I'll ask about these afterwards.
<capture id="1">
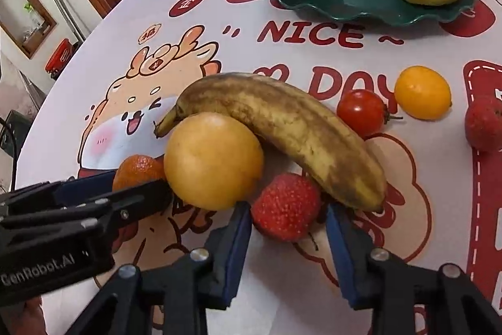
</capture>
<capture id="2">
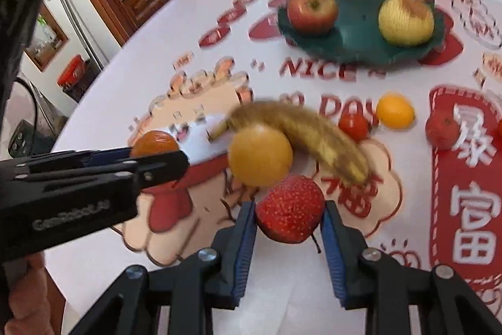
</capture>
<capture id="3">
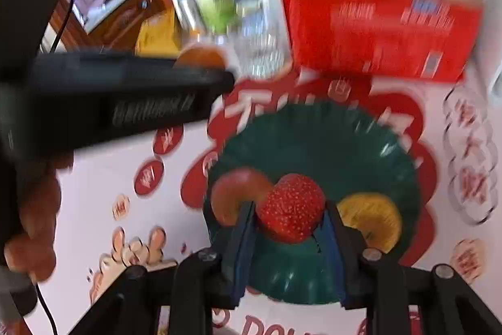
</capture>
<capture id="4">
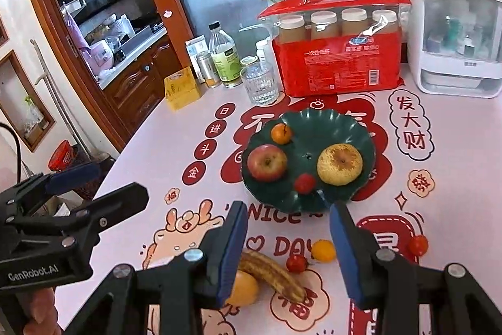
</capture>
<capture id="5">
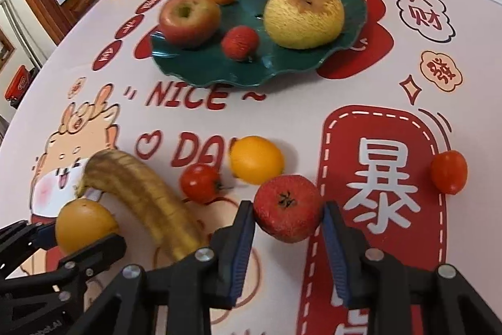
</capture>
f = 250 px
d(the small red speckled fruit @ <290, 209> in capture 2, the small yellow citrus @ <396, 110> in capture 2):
14.6 centimeters.
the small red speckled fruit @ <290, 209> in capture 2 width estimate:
3.4 centimeters.
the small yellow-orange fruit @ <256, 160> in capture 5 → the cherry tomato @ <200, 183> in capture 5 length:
4.1 centimeters.
